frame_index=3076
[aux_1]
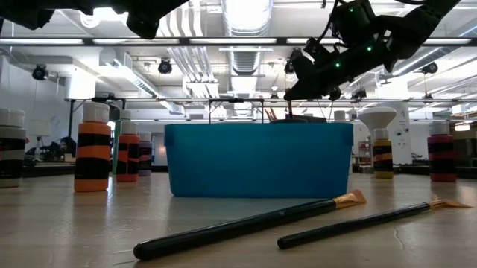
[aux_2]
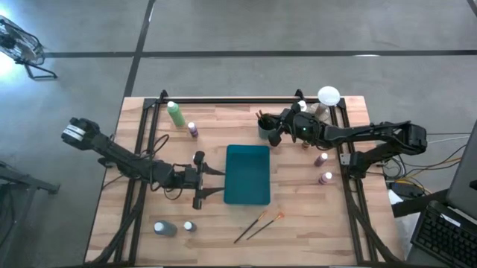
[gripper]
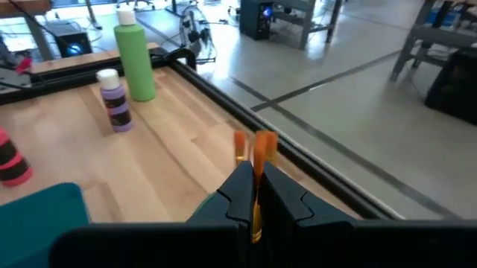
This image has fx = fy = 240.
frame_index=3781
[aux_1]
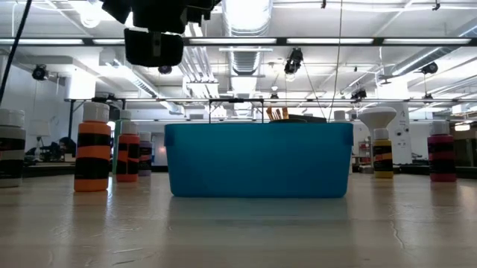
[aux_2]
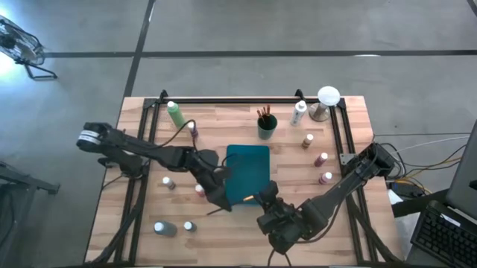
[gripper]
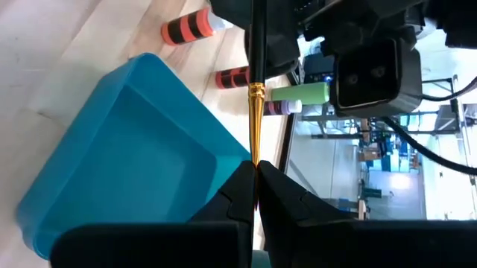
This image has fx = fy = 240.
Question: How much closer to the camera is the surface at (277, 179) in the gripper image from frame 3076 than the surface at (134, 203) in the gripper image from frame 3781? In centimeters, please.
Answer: 20 cm.

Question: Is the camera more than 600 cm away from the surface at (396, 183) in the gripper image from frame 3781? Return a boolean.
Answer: False

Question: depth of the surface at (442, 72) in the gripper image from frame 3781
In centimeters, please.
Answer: 368 cm.

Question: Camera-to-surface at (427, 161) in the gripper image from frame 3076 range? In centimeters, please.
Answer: 160 cm.

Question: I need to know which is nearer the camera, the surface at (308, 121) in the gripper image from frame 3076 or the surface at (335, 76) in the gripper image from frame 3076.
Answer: The surface at (308, 121) in the gripper image from frame 3076.

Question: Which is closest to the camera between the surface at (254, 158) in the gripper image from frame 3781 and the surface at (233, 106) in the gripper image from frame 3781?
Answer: The surface at (254, 158) in the gripper image from frame 3781.

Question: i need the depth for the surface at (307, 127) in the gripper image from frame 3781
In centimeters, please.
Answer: 371 cm.

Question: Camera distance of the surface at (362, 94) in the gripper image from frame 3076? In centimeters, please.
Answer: 228 cm.

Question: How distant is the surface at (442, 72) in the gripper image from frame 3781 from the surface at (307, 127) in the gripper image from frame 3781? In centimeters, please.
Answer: 223 cm.

